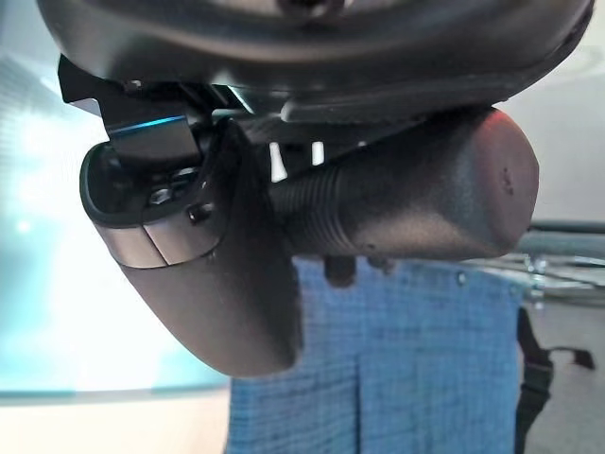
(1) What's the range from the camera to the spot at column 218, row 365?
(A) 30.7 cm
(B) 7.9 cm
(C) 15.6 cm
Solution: B
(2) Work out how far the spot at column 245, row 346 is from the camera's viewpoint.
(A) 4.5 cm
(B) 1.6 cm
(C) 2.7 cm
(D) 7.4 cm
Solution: D
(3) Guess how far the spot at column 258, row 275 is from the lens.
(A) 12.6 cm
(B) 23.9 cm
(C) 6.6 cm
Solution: C
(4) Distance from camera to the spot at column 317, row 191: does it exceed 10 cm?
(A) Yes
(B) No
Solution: B
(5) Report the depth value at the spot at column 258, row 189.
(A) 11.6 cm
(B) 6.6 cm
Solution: B
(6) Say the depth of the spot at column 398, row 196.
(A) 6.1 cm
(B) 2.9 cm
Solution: A
